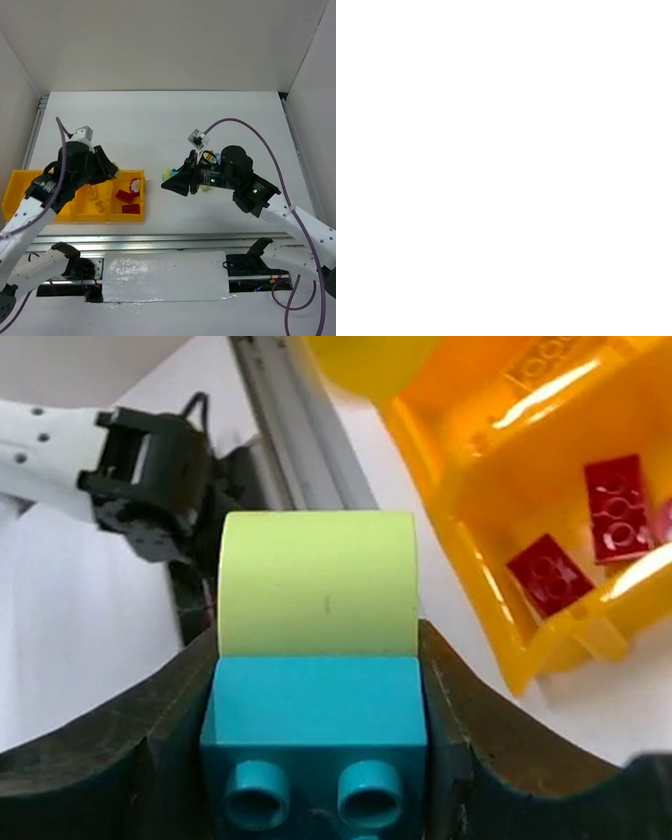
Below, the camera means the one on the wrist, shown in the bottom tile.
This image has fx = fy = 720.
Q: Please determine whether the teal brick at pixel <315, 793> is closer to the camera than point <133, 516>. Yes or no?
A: Yes
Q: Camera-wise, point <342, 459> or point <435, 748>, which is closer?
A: point <435, 748>
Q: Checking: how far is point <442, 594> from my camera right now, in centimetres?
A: 46
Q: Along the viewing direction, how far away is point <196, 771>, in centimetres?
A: 10
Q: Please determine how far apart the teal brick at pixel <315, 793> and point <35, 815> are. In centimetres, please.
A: 5
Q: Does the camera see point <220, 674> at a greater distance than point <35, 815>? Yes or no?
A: Yes
